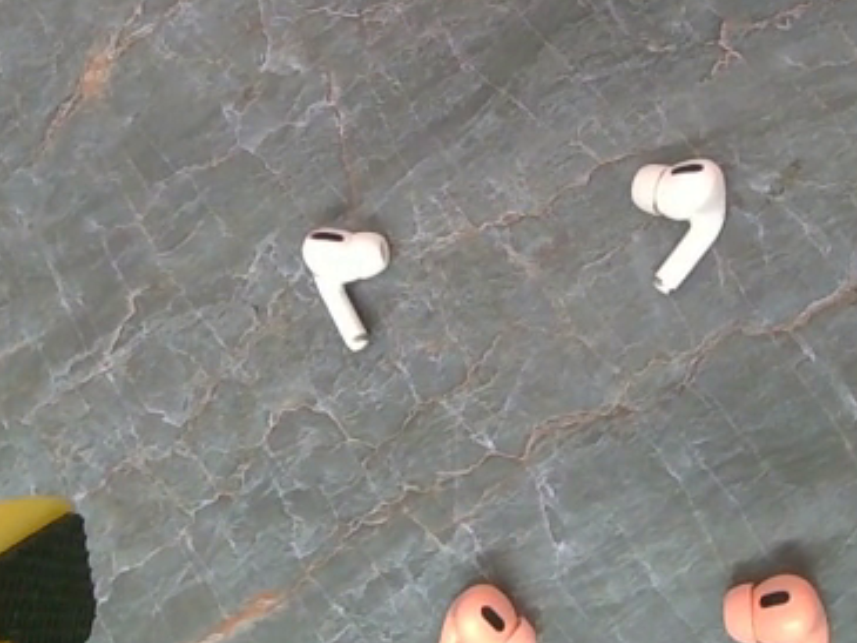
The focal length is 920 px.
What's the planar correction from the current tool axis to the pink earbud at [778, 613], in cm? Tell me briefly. It's 6.3cm right and 9.7cm down in the gripper's frame.
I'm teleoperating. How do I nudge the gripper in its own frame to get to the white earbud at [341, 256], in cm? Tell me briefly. It's 3.9cm left, 4.8cm down and 14.3cm forward in the gripper's frame.
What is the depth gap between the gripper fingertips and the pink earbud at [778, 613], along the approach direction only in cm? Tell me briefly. About 7.1cm, forward only.
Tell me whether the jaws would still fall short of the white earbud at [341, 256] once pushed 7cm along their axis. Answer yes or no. Yes.
